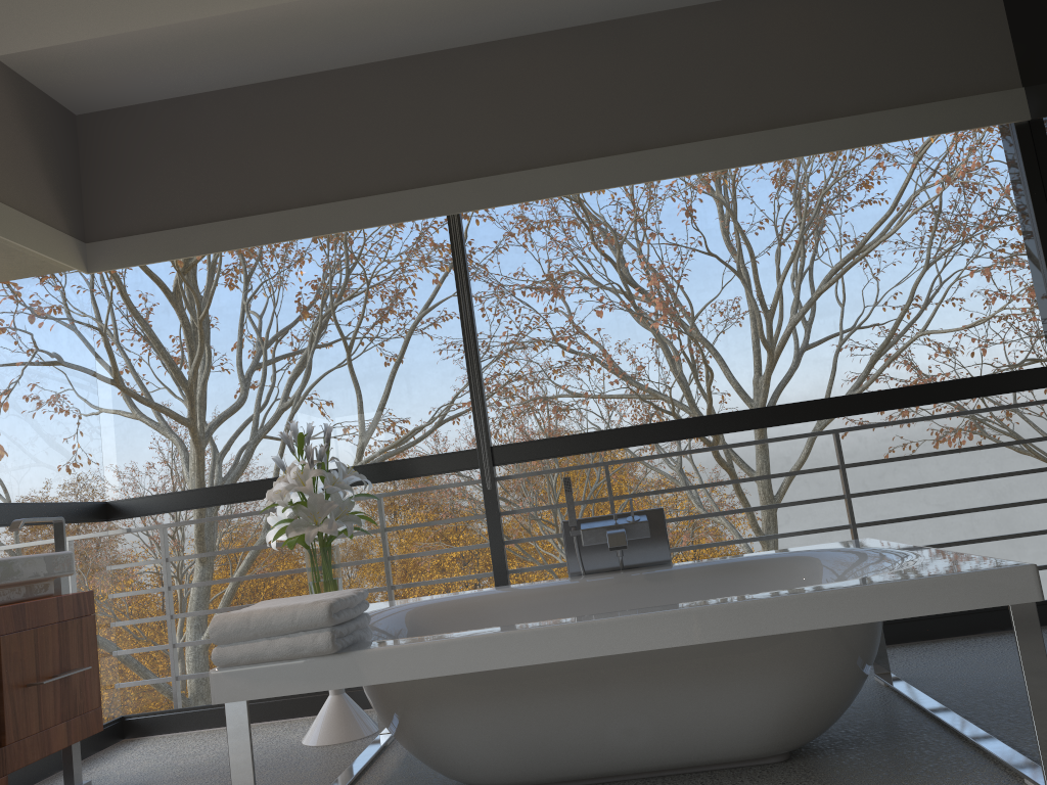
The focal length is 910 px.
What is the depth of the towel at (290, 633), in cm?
232.0
